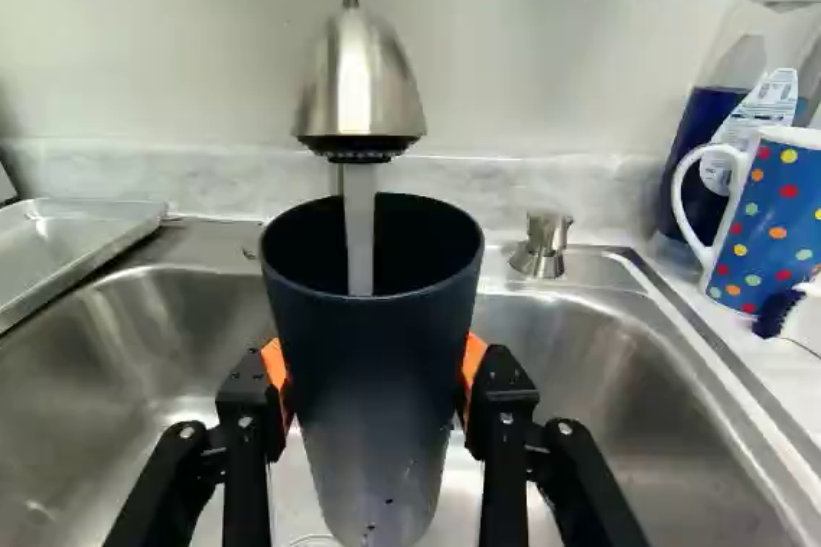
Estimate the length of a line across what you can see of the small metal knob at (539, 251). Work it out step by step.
Physical size: about 6.7 cm
Edge pixels: (535, 277), (546, 211)
Size in pixels = sqrt((546 - 535)^2 + (277 - 211)^2) = 67 px
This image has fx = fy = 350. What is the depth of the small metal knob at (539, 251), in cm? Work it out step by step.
Distance from the camera = focal length * physical size / size in pixels = 350 * 6.7 / 67 = 35.0 cm
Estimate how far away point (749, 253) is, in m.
0.273
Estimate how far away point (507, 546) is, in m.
0.086
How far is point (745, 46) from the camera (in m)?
0.292
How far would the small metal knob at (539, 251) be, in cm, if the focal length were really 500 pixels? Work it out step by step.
Distance from the camera = focal length * physical size / size in pixels = 500 * 6.7 / 67 = 50.0 cm
